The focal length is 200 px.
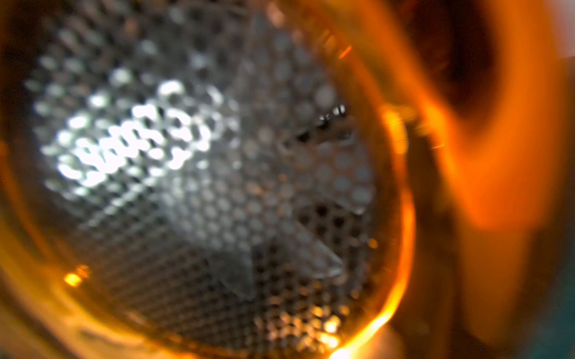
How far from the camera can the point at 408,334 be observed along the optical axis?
0.06 metres

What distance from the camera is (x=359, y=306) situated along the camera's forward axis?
0.06 meters

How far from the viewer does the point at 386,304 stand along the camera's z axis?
6.1cm

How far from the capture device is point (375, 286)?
0.197ft

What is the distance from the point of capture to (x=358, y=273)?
60mm

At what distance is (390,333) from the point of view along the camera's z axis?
6.5cm

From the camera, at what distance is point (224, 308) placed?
73 millimetres

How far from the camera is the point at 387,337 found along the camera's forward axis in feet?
0.22

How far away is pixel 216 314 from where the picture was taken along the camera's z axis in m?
0.07

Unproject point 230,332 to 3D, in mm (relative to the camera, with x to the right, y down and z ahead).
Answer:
(-17, 39, 53)

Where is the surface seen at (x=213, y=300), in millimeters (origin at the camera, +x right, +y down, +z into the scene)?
(-20, 29, 49)
